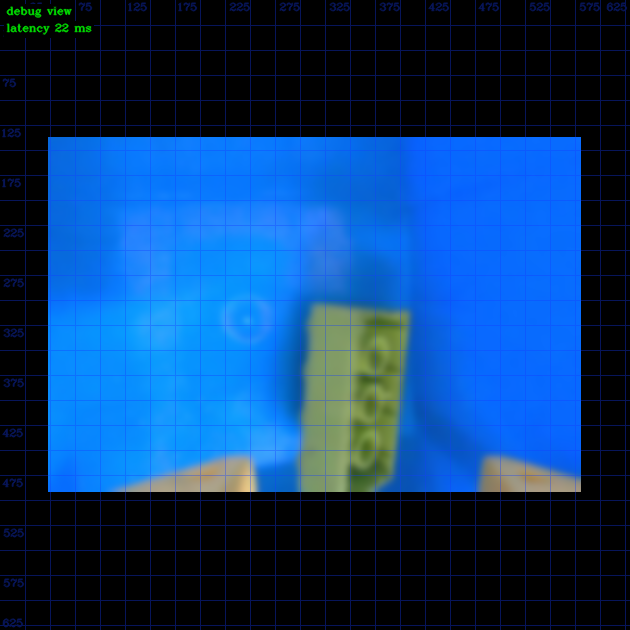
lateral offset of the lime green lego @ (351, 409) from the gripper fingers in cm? left: 0.5 cm
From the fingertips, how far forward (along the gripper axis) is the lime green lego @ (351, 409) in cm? roughly 3.1 cm
